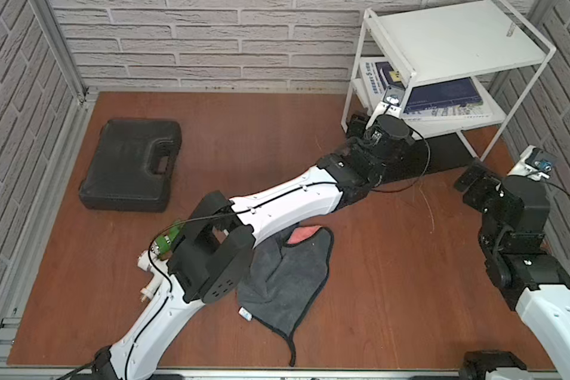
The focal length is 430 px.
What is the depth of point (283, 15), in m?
1.073
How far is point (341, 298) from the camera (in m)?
0.869
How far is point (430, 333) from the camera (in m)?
0.830
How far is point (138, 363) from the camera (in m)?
0.623
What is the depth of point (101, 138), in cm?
105.7
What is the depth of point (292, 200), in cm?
61.3
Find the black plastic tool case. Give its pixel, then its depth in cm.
(110, 166), 100.2 cm
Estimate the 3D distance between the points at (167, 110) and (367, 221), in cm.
60.3
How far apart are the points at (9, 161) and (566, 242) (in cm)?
124.3
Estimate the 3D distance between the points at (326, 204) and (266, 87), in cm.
65.9
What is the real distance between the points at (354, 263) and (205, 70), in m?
0.651
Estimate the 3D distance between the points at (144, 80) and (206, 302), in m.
0.817
